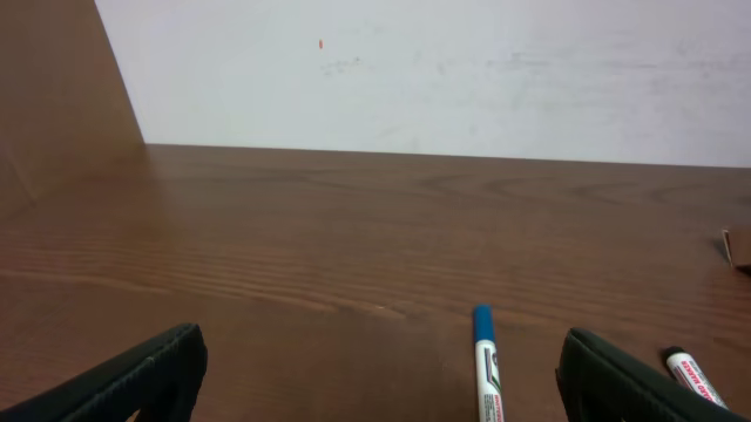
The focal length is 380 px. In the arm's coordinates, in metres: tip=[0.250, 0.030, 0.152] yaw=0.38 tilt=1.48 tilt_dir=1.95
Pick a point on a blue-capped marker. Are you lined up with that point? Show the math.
Blue-capped marker: at (486, 358)
Going straight down, the gripper lands: below the image
Offset right in the image ≈ 0.073 m
Offset up in the image ≈ 0.110 m
Image right, in the arm's axes = (cos(yaw), sin(yaw)) = (cos(0.38), sin(0.38)) = (0.929, 0.371)
Image up, in the arm's axes = (-sin(yaw), cos(yaw)) = (-0.371, 0.929)
Move = offset right · image right + offset up · image up = 0.073 · (0.929, 0.371) + 0.110 · (-0.371, 0.929) = (0.027, 0.129) m
Target = tip + move = (0.250, 0.030) + (0.027, 0.129) = (0.277, 0.159) m
Distance to move = √(0.027² + 0.129²) = 0.132 m
Lined up (within 0.02 m)? 0.132 ≥ 0.02, so no
